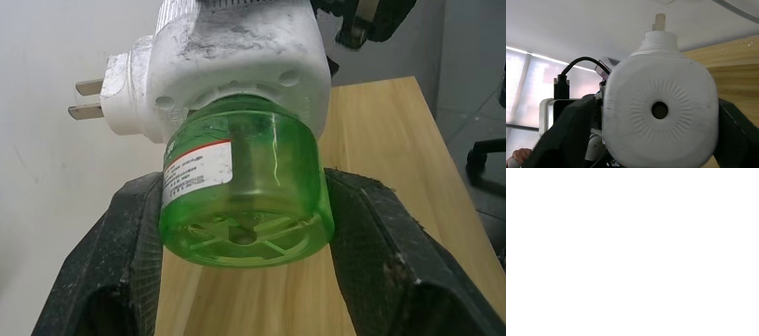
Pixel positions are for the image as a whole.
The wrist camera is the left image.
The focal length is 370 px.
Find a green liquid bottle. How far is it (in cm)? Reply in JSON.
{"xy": [245, 179], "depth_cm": 7.3}
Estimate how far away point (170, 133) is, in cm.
10.6
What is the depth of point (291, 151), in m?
0.079
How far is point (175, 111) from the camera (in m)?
0.097
